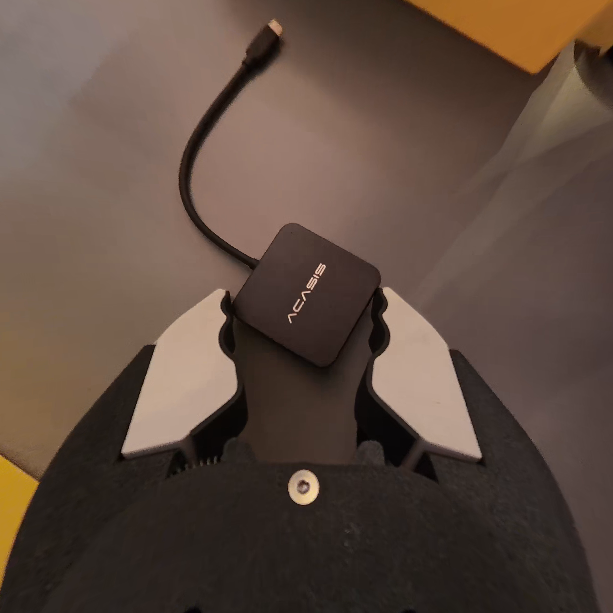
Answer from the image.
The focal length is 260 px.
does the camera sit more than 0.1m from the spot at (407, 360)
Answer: No
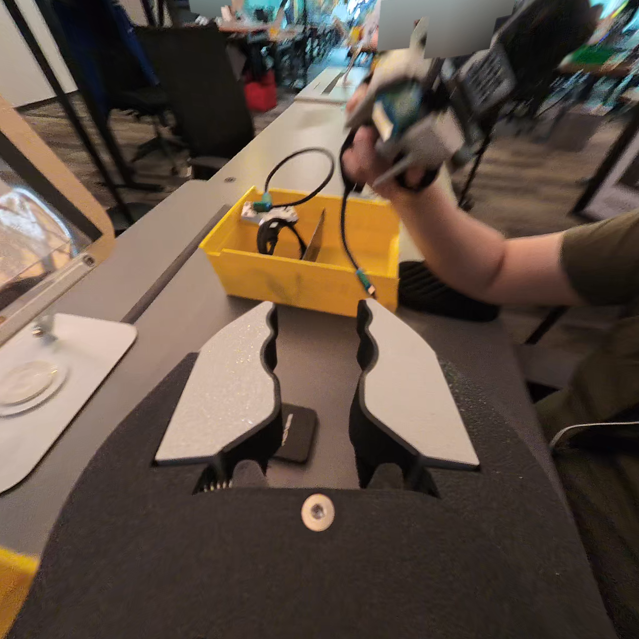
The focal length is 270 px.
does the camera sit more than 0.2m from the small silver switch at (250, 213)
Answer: Yes
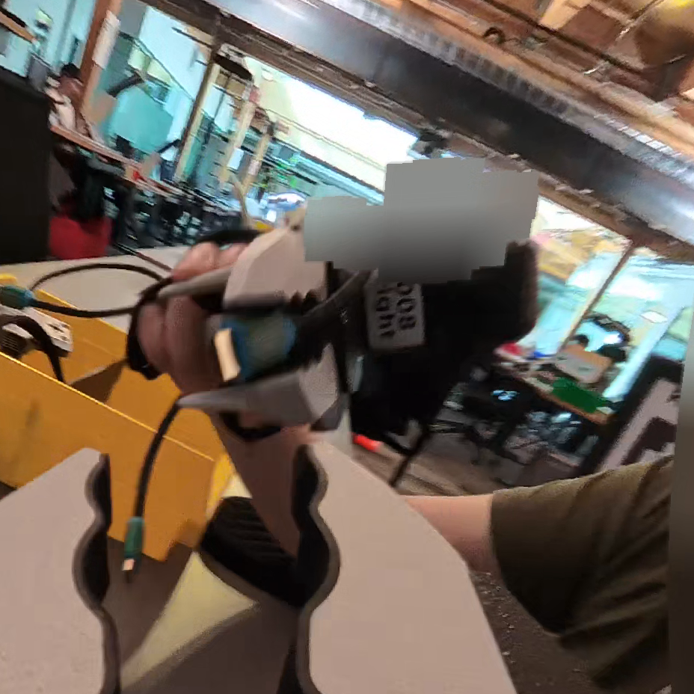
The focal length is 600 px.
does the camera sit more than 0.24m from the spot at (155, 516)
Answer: Yes
